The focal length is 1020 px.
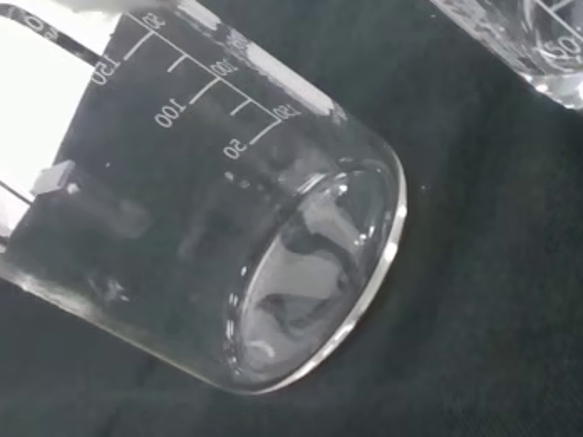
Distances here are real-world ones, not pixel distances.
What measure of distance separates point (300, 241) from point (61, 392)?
13.3cm

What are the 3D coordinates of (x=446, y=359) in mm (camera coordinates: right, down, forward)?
(25, 23, 165)

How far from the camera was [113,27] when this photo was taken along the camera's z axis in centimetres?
17.6

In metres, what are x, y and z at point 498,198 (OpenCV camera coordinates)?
(0.036, -0.004, 0.178)

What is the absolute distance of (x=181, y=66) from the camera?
0.605 ft

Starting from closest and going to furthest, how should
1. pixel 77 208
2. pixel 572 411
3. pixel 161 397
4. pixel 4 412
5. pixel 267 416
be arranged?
pixel 572 411 → pixel 77 208 → pixel 267 416 → pixel 161 397 → pixel 4 412

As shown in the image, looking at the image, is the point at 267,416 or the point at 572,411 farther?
the point at 267,416

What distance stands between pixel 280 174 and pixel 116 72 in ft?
0.125

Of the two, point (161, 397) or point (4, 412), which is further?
point (4, 412)

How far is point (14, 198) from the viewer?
0.176 m

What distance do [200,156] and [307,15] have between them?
136mm

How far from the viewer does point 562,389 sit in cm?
14.0

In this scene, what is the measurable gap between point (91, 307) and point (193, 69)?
4.7 cm

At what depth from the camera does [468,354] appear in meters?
0.161

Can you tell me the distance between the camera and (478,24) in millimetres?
157

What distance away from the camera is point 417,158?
0.209 metres

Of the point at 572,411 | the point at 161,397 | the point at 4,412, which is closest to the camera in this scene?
the point at 572,411

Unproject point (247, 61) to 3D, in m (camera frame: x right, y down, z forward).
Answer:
(-0.008, -0.030, 0.193)

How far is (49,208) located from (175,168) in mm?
23

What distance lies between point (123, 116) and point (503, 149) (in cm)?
6.8

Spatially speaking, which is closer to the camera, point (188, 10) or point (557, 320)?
point (557, 320)

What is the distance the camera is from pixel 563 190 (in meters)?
0.164

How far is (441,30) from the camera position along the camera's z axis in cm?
23.3
